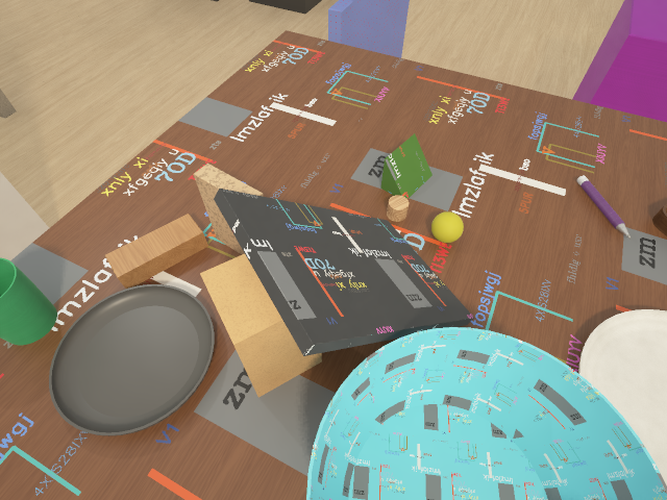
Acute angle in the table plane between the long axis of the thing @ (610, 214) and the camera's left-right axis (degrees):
79 degrees
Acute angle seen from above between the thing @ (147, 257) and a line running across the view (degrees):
38 degrees
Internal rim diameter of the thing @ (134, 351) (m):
0.16 meters
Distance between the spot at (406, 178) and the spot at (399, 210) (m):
0.07 meters
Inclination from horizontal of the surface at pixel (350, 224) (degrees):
38 degrees
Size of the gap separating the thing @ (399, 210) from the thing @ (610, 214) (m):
0.26 meters
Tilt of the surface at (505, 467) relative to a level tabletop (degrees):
0 degrees
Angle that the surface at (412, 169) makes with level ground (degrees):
52 degrees
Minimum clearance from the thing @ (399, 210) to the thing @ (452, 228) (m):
0.04 meters
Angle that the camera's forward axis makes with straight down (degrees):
37 degrees
